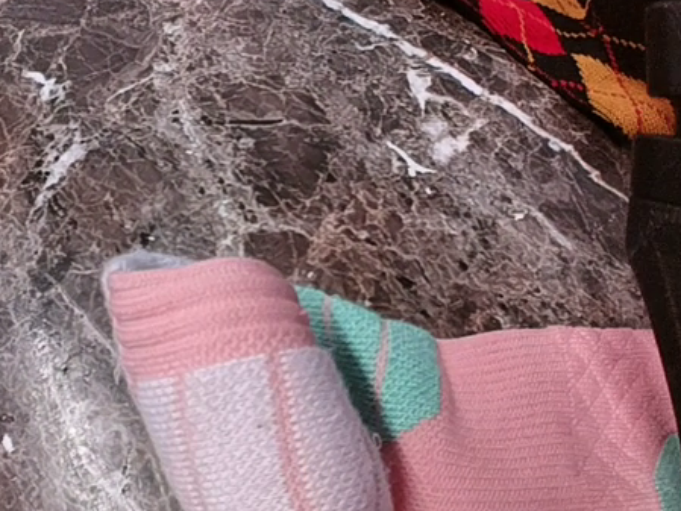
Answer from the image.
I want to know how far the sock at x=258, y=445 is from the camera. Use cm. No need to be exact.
7
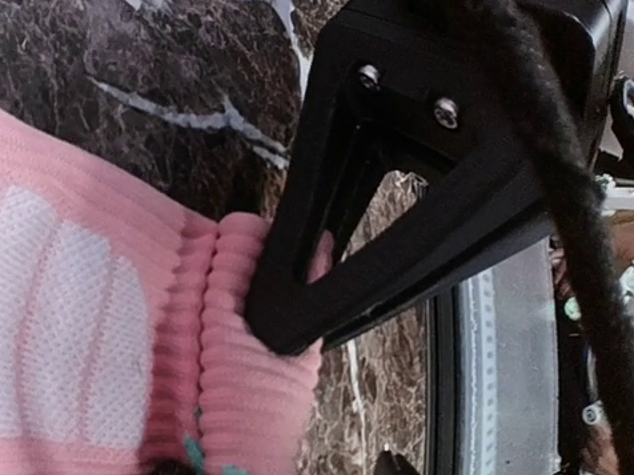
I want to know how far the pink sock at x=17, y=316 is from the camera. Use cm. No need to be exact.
7
